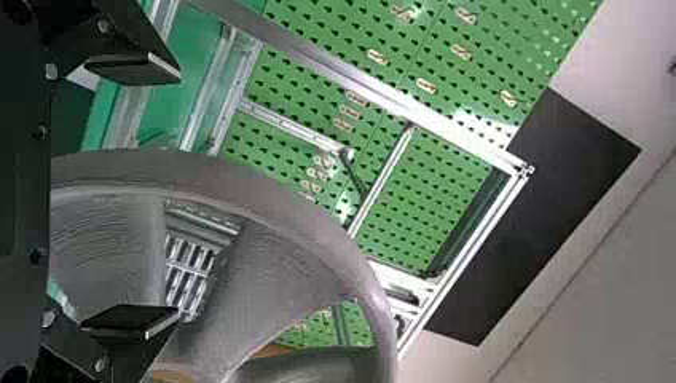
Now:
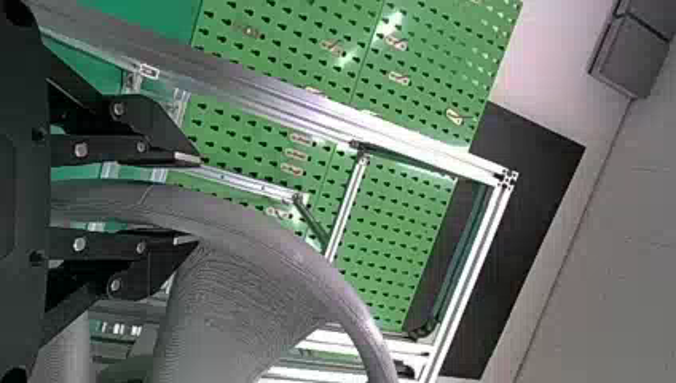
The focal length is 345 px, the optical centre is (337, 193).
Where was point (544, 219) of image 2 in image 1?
[578, 213]
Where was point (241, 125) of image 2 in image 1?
[304, 76]
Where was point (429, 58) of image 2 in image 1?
[496, 35]
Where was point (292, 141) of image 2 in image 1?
[347, 98]
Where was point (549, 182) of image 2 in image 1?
[592, 178]
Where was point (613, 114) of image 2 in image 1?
out of view
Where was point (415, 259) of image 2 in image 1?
[440, 227]
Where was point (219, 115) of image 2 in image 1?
[286, 65]
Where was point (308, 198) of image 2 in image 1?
[353, 154]
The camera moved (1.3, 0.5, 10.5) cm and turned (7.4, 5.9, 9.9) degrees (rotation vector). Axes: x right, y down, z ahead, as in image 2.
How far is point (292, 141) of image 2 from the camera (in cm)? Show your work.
Same point in image 1: (347, 98)
Lens distortion: small
With the camera's turn undone = (347, 98) rotated by (-7.4, -5.9, -9.9) degrees = (299, 147)
Parallax in x = 299 - 292 = 7 px, too small to triangulate
Depth ≈ 110.1 cm
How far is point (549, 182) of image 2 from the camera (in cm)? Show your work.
Same point in image 1: (592, 178)
Lens distortion: small
With the camera's turn undone = (592, 178) rotated by (-7.4, -5.9, -9.9) degrees = (538, 184)
Parallax in x = 538 - 549 = -11 px
Pixels from centre = 538 - 337 = 201 px
Depth = (focal length × move right - pixels from centre × move ahead) / parallax = (345 × 1.3 - 201 × 10.5) / (-11) = (448.5 - 2110.5) / (-11) = -1662 / (-11) = 151.1 cm
